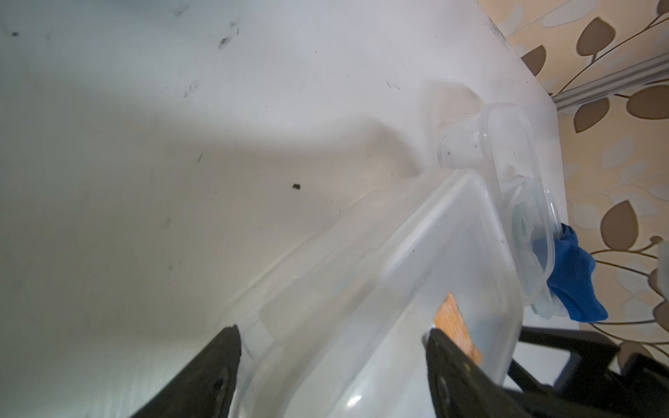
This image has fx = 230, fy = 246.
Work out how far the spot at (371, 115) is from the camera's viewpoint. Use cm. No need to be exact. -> 21 cm.
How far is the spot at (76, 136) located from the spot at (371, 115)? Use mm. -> 188 mm.
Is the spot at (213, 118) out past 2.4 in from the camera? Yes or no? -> Yes.
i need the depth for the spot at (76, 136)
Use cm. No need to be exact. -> 10 cm.
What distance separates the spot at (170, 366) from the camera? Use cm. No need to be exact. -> 11 cm.
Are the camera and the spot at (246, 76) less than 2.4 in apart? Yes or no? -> No.
